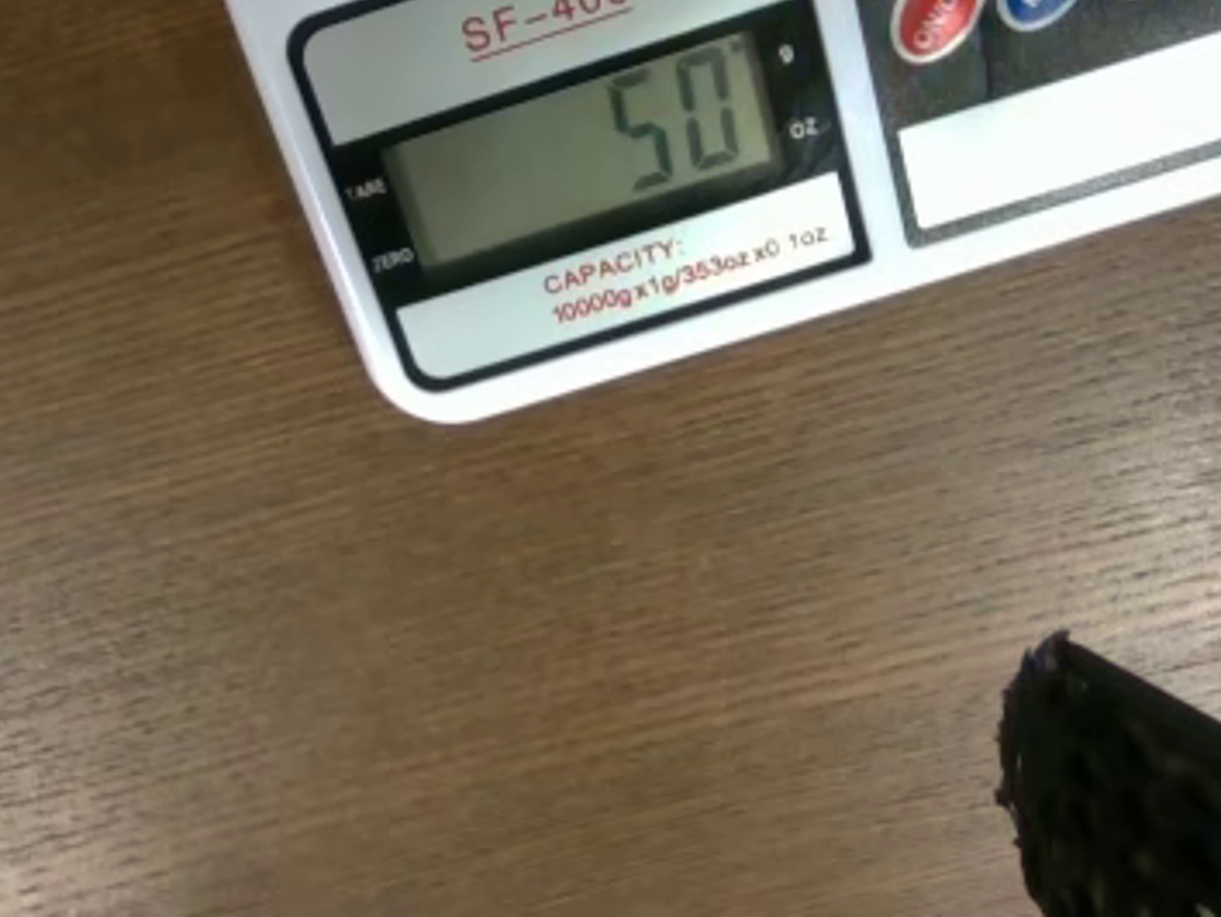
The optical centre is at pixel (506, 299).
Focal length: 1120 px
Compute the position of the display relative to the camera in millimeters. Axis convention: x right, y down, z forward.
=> (20, -23, 153)
